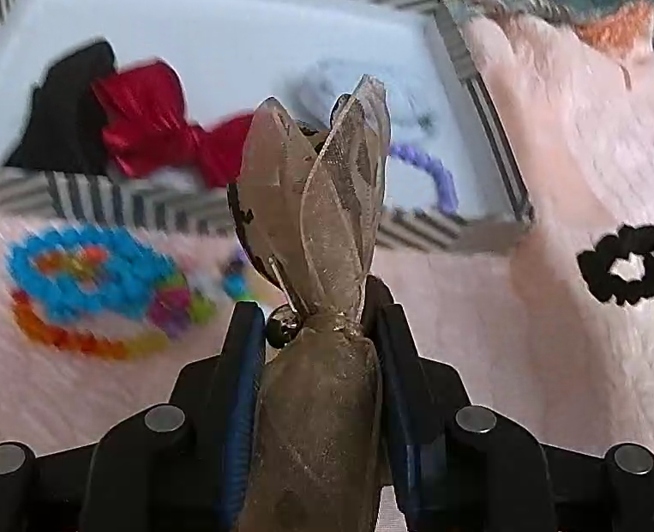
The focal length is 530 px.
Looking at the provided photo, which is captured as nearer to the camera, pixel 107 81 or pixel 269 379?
pixel 269 379

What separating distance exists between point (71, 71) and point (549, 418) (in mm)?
299

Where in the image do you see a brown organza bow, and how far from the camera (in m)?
(319,382), 0.101 m

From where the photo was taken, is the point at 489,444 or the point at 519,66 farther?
the point at 519,66

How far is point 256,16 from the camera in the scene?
1.181 ft

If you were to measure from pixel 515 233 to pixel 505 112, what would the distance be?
115 millimetres

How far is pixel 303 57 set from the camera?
34.9 cm

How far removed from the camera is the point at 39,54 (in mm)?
289

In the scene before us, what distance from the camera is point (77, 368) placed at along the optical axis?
0.203 m

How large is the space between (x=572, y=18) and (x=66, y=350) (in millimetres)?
542

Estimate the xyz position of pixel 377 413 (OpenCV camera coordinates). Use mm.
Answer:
(10, 28, 99)

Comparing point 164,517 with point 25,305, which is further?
point 25,305

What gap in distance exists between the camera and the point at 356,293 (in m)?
0.117

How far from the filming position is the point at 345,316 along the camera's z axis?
0.113 meters

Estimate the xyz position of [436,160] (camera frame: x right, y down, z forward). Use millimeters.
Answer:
(69, -65, 320)

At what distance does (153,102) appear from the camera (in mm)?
259

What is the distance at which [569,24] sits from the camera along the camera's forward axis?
0.474 metres

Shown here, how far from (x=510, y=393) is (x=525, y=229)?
9.3 centimetres
